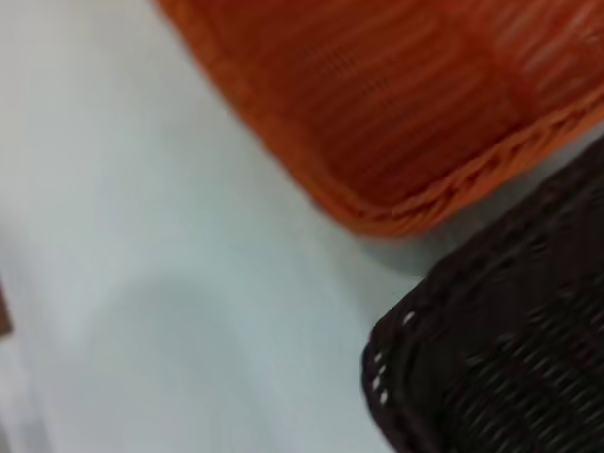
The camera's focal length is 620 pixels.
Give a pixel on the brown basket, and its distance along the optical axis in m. column 520, row 352, 0.323m
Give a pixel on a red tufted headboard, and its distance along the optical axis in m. No red tufted headboard in view
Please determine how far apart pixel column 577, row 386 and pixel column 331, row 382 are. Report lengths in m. 0.123m
